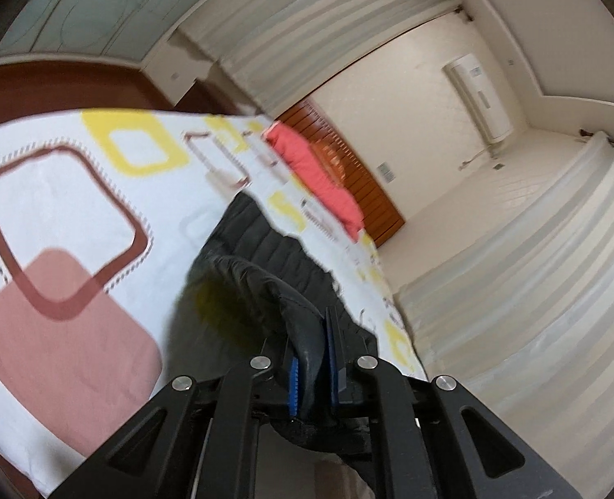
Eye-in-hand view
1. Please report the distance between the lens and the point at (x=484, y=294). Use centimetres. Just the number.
99.1
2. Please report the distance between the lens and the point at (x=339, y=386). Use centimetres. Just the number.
6.8
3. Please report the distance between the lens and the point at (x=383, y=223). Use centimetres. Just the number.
203.4
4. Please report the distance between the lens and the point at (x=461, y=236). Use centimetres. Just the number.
142.8
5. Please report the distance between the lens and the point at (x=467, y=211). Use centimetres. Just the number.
155.3
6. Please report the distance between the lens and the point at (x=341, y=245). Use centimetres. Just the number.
129.0
